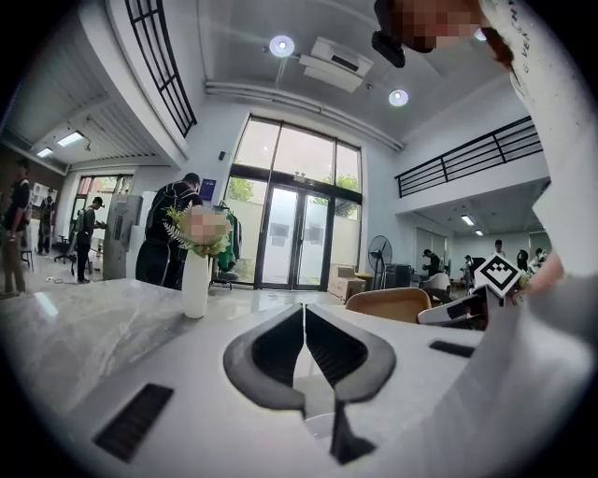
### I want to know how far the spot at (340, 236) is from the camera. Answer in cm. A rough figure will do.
About 338 cm from the camera.

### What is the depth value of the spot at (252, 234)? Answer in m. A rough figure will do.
Roughly 2.81 m from the viewpoint.

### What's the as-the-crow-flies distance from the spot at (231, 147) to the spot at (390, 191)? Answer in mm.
It comes to 4249 mm.

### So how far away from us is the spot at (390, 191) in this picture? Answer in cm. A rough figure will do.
Looks like 363 cm.

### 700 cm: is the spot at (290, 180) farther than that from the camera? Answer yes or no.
No

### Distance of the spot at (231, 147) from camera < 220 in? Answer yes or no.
Yes

